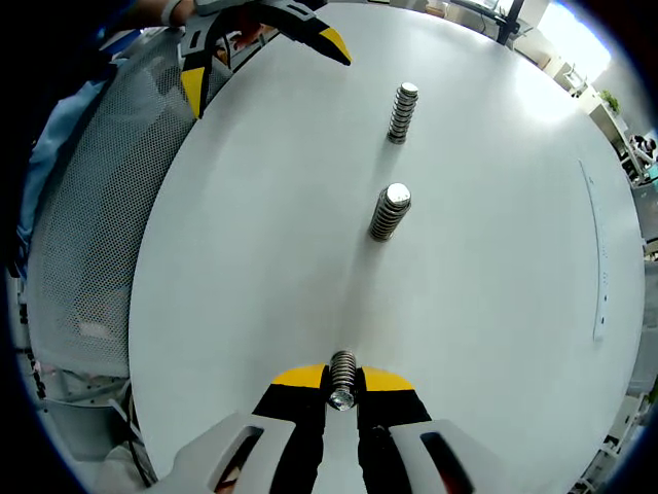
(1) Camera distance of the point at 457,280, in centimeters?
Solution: It's about 14.4 centimeters away.
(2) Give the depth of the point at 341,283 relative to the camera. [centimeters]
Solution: The depth is 14.7 centimeters.
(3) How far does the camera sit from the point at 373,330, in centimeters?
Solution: The depth is 14.2 centimeters.
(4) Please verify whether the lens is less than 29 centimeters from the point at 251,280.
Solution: Yes
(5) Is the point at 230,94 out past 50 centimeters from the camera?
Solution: No
